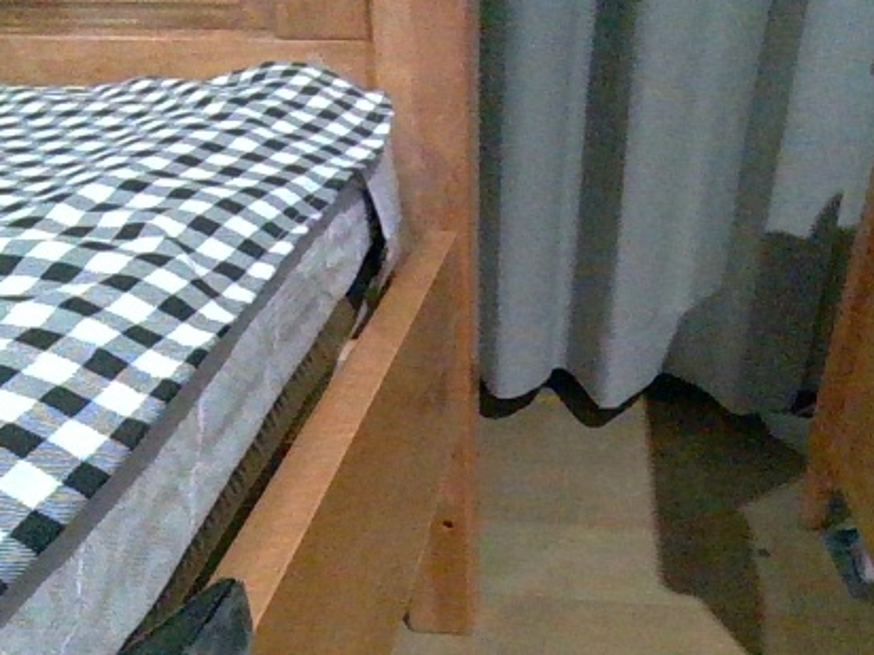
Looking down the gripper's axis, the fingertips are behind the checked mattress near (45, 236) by 0.216 m.
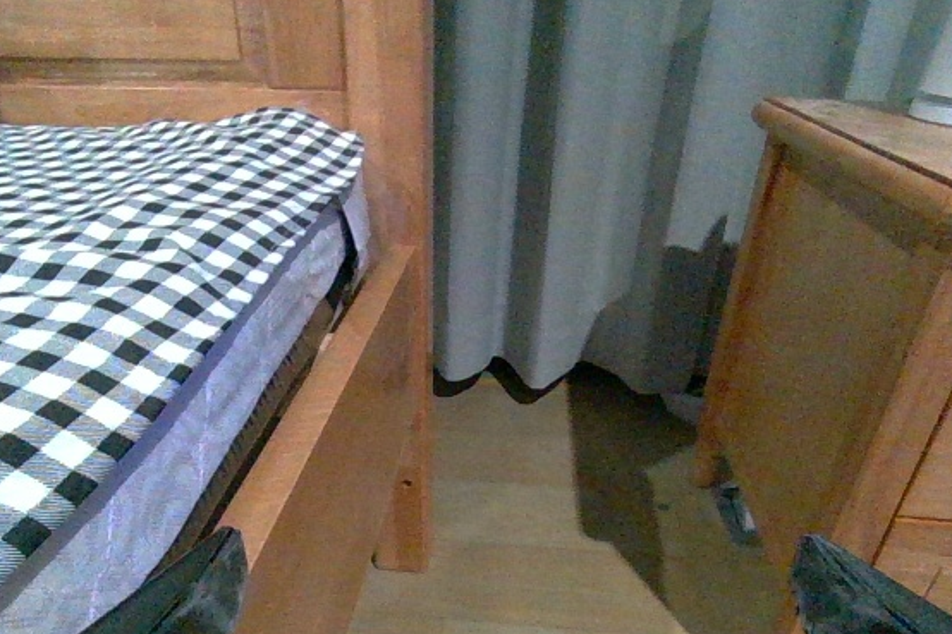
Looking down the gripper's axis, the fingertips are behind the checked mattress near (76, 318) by 0.153 m.
